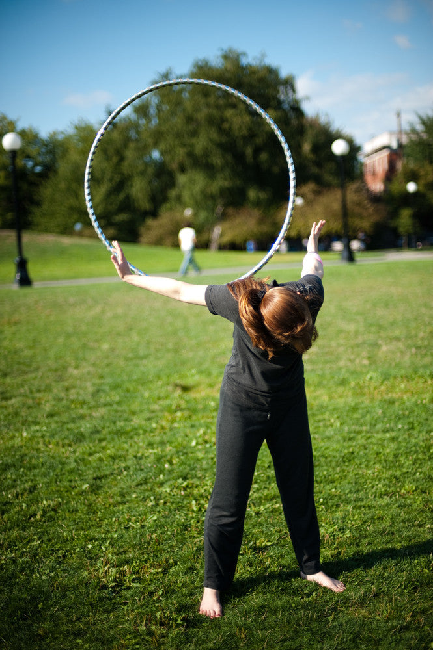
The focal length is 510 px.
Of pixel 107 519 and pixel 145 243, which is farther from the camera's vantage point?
pixel 145 243

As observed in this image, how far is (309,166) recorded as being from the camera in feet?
165

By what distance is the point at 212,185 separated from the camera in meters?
46.1

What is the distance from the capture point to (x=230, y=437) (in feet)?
9.14

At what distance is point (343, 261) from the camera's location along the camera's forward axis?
78.7ft

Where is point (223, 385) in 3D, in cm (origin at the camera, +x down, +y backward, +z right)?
(34, -290, 4)

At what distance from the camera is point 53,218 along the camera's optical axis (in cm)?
5778

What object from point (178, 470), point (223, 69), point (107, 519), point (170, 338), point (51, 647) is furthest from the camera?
point (223, 69)

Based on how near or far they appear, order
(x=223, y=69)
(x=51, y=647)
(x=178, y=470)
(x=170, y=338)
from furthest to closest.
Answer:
(x=223, y=69) → (x=170, y=338) → (x=178, y=470) → (x=51, y=647)

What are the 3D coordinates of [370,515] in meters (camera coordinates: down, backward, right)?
(1.40, -3.78, 1.13)

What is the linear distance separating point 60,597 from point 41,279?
71.4 feet

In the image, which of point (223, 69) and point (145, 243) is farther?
point (145, 243)

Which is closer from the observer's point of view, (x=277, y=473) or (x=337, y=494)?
(x=277, y=473)

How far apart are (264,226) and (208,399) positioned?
42.8m

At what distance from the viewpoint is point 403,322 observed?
32.8ft

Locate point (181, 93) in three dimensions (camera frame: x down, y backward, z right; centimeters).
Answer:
(-2125, -4716, -323)

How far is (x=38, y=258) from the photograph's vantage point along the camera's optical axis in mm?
33344

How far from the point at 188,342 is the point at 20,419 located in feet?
13.4

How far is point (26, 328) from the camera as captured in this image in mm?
11266

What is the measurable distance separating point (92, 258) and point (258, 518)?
32835mm

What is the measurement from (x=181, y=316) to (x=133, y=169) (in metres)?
43.2

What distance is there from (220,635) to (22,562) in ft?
4.87

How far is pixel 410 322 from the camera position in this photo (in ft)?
32.9
